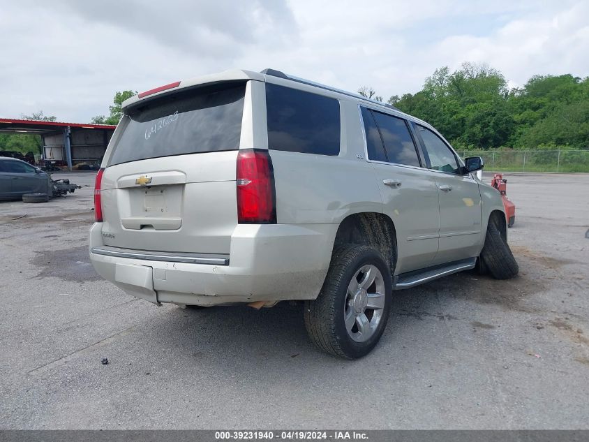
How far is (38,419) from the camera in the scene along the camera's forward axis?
251 centimetres

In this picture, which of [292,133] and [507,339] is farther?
[507,339]

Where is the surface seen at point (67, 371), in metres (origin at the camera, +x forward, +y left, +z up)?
(3.09, 1.60, -1.06)

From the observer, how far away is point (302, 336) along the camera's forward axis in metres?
3.66

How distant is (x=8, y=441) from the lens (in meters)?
2.30

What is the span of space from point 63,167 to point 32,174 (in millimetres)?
29875

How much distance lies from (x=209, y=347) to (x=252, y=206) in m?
1.46

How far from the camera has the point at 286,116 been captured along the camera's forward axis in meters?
2.95

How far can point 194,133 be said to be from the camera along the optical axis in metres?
2.97

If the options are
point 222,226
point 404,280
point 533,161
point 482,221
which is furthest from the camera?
point 533,161

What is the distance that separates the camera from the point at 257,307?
292 centimetres

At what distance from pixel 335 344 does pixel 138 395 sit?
1.30 metres

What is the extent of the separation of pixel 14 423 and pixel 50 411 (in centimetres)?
18

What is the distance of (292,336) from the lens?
3.67m

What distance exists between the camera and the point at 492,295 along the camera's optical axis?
186 inches

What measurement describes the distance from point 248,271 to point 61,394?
1.47m

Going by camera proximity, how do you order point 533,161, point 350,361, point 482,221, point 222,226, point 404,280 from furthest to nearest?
point 533,161
point 482,221
point 404,280
point 350,361
point 222,226

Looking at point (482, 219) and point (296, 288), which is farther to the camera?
point (482, 219)

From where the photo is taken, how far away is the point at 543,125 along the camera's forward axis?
2158 inches

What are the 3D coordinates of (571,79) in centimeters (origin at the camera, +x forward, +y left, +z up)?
(7509, -4732, 2410)

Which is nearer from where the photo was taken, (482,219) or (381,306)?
(381,306)

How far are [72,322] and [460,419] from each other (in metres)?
3.36

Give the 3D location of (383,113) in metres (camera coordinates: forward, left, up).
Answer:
(3.97, -0.81, 0.97)
